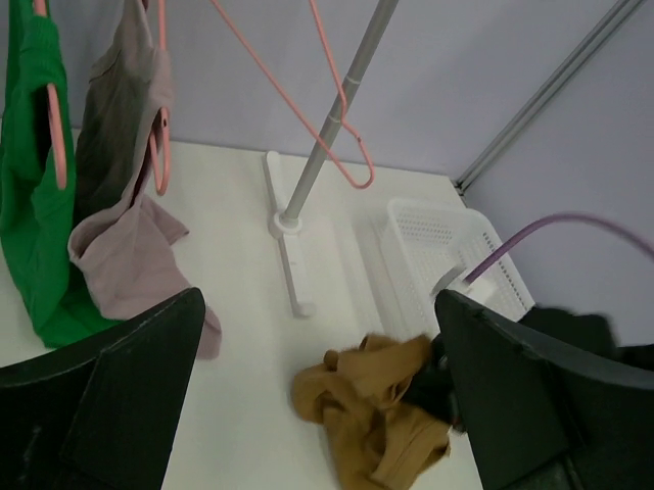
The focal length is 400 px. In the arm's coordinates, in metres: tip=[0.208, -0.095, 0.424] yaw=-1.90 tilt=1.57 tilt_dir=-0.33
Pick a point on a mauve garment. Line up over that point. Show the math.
Mauve garment: at (121, 240)
Spot straight below the gripper: (179, 484)
Gap right in the image ≈ -0.125 m
Gap up in the image ≈ 0.186 m
Image right, in the arm's axes = (cos(yaw), sin(yaw)) = (cos(-1.90), sin(-1.90)) = (-0.323, -0.946)
Image up, in the arm's axes = (-sin(yaw), cos(yaw)) = (0.946, -0.323)
Move = gap right × image right + gap up × image up = -0.125 × (-0.323, -0.946) + 0.186 × (0.946, -0.323) = (0.216, 0.058) m
Goal = tip + move = (0.208, -0.095) + (0.216, 0.058) = (0.424, -0.037) m
Length of the move = √(0.216² + 0.058²) = 0.224 m
Already lined up (within 0.02 m)? 0.224 ≥ 0.02, so no
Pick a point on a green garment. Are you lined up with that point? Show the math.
Green garment: at (24, 193)
Spot straight below the gripper: (179, 484)
Gap right in the image ≈ -0.217 m
Gap up in the image ≈ 0.200 m
Image right, in the arm's axes = (cos(yaw), sin(yaw)) = (cos(-1.90), sin(-1.90)) = (-0.323, -0.946)
Image up, in the arm's axes = (-sin(yaw), cos(yaw)) = (0.946, -0.323)
Move = gap right × image right + gap up × image up = -0.217 × (-0.323, -0.946) + 0.200 × (0.946, -0.323) = (0.259, 0.141) m
Goal = tip + move = (0.208, -0.095) + (0.259, 0.141) = (0.467, 0.046) m
Length of the move = √(0.259² + 0.141²) = 0.295 m
Lined up (within 0.02 m)? 0.295 ≥ 0.02, so no
